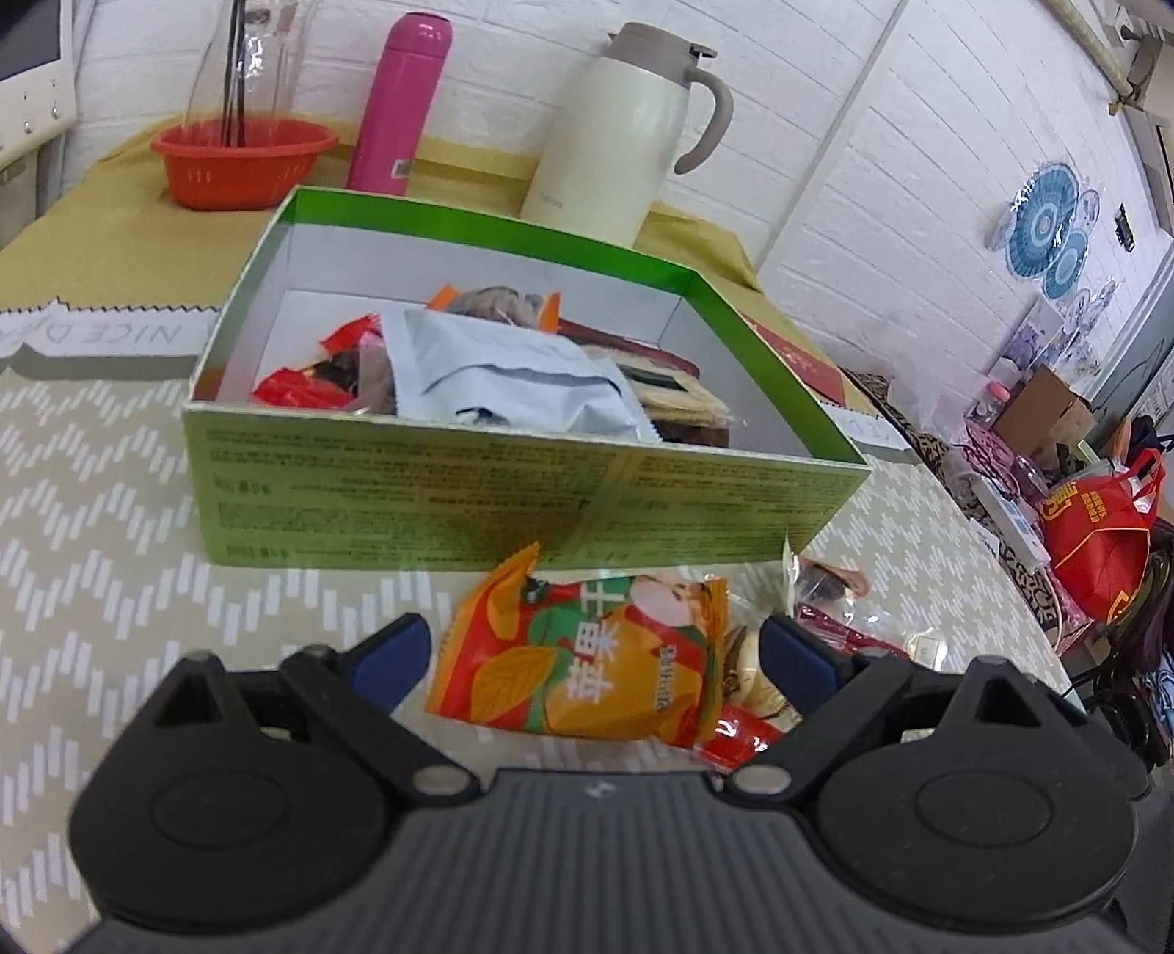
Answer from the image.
How must the green-rimmed white cardboard box at x=291, y=488 translate in the camera frame (left/right, up/down, forward/back) to arrive where the orange snack bag at x=621, y=657 is? Round it.
10 centimeters right, 6 centimeters down, 3 centimeters forward.

Toward the orange snack bag at x=621, y=657: does the cream thermos jug at x=617, y=130 go closer to the camera or farther from the camera?
Closer.

Which horizontal direction in the frame leads the green-rimmed white cardboard box at x=291, y=488 to the cream thermos jug at x=617, y=130?
Right.

